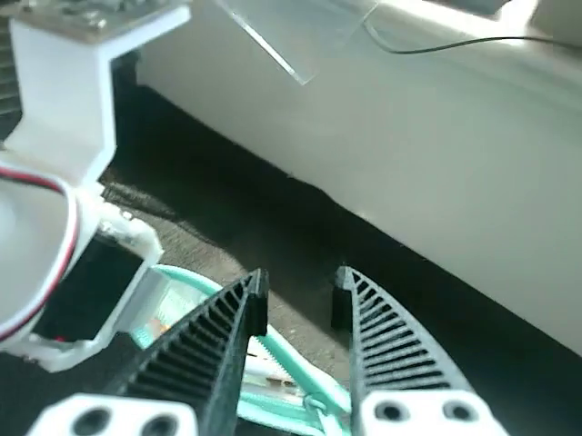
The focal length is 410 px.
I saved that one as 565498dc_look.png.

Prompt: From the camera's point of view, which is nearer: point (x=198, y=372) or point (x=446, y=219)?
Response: point (x=198, y=372)

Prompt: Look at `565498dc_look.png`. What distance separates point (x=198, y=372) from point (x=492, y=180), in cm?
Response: 39

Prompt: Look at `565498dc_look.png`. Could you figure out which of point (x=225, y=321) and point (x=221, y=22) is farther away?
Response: point (x=221, y=22)

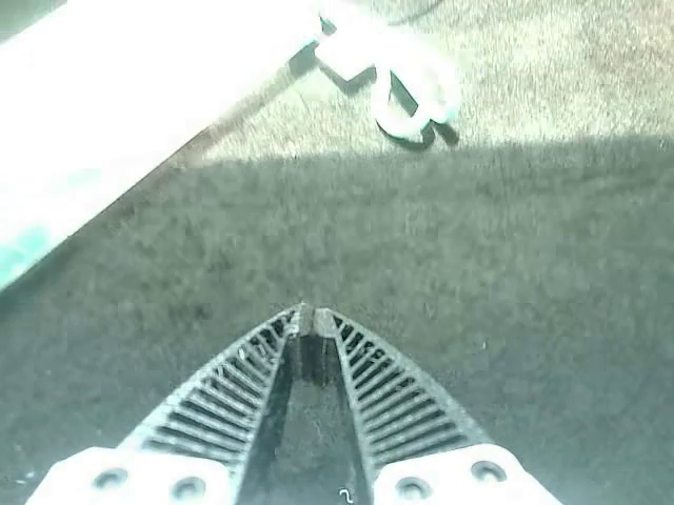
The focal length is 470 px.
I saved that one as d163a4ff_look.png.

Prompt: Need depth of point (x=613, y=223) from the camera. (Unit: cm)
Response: 18

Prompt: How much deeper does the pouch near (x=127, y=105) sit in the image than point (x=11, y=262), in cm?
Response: 3

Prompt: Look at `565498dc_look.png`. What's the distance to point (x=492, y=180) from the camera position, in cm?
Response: 41

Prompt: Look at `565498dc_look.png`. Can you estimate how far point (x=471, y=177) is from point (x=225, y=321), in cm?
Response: 38

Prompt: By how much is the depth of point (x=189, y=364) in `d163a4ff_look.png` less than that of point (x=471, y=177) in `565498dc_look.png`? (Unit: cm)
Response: 24

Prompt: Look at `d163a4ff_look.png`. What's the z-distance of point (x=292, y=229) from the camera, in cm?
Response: 20

